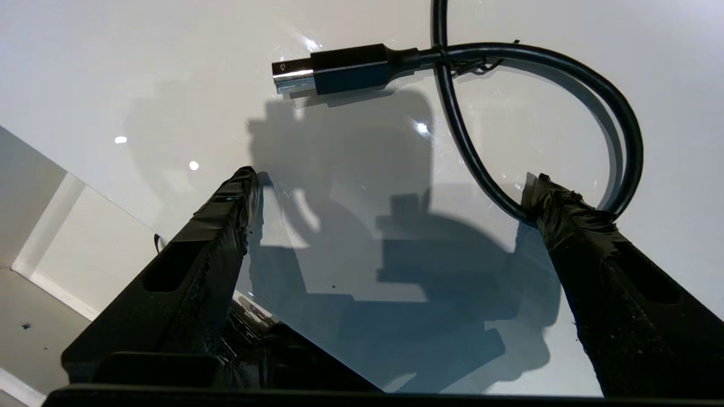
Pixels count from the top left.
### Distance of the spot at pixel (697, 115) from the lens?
Its depth is about 5.0 in.

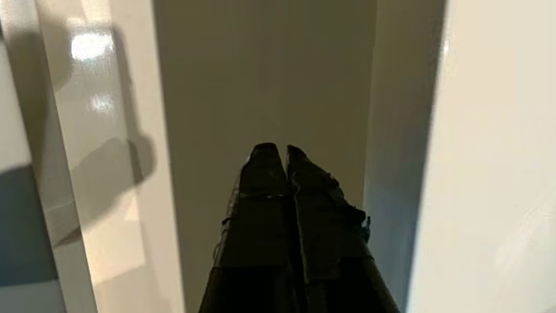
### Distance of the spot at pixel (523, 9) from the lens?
Its depth is about 4.3 in.

